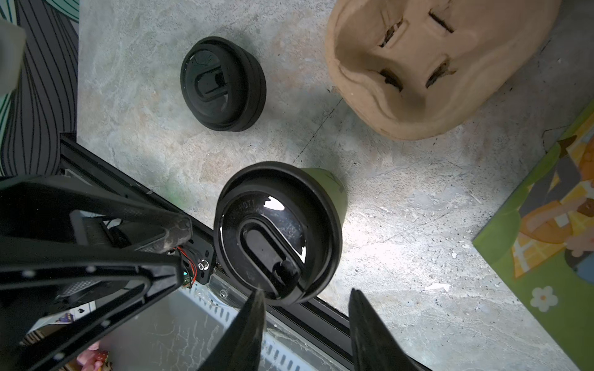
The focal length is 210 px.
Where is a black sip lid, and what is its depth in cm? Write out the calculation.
Position in the image: (277, 223)
Opposite edges: (219, 197), (336, 267)
Size in pixels = √((336 − 219)² + (267 − 197)²) = 136 px
Actual size ≈ 8.0 cm
Distance = focal length × actual size ÷ size in pixels = 210 × 8.0 ÷ 136 = 12.4 cm
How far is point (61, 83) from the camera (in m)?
0.389
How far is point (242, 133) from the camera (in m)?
0.262
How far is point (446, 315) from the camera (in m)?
0.207
